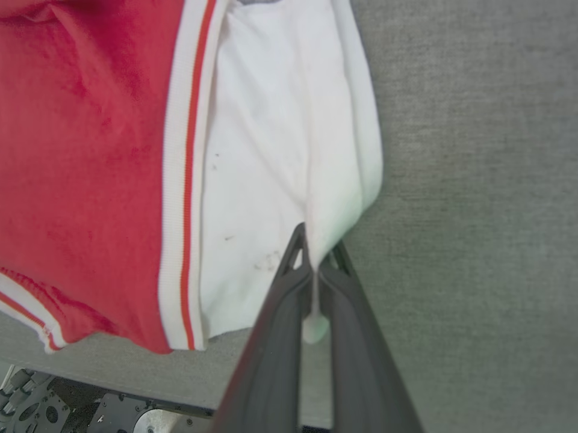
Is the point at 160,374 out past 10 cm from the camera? Yes.
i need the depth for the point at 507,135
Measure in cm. The point at 507,135 sits about 10.0 cm away.
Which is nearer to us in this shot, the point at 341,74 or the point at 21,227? The nearer one is the point at 341,74.
